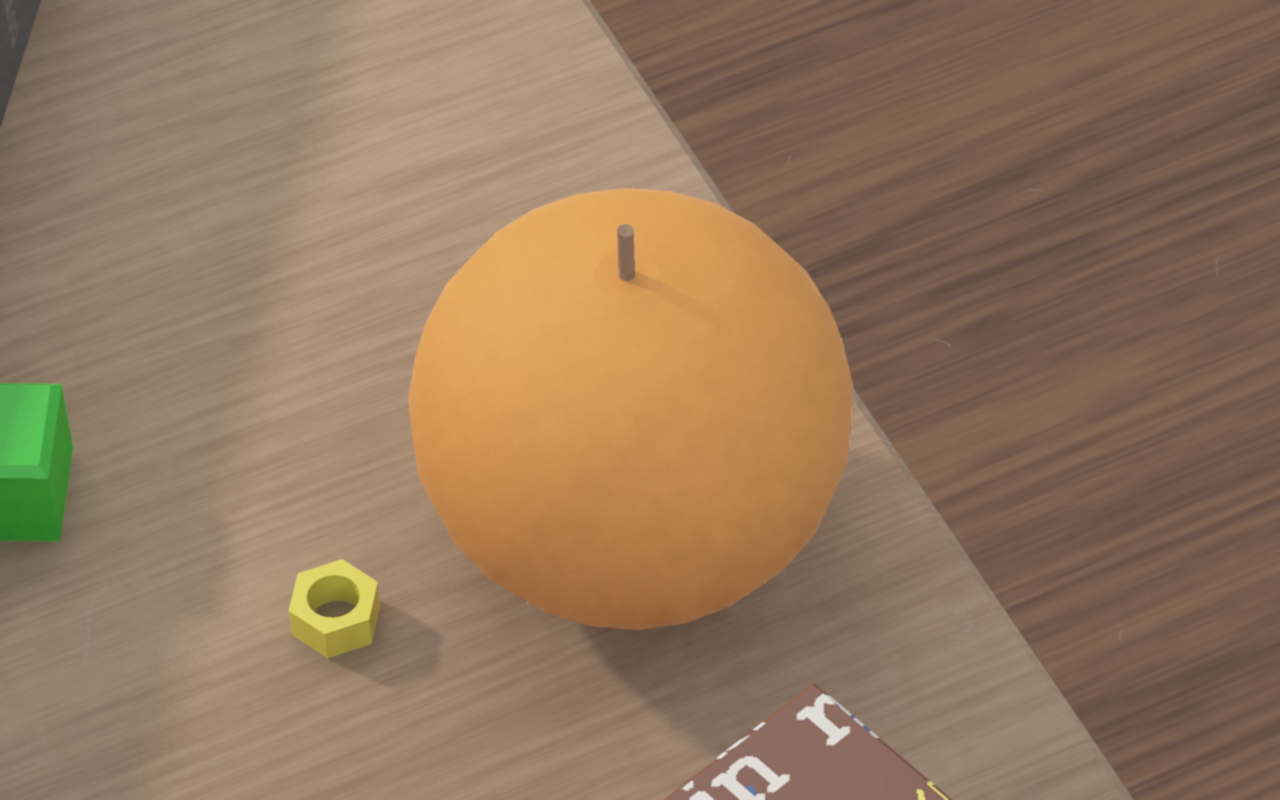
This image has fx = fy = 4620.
Prompt: From the camera, how far is the nut near (330, 589)?
a. 28.9 in
b. 56.0 in
Response: a

Prompt: From the camera, how far is the point at (720, 465)?
a. 27.1 in
b. 51.8 in
Response: a

Prompt: From the camera, how far is the point at (571, 274)?
a. 27.4 in
b. 54.7 in
c. 109.2 in
Response: a

Prompt: From the camera, how far is the point at (781, 519)?
a. 13.2 in
b. 27.5 in
c. 6.4 in
d. 3.1 in
Response: b

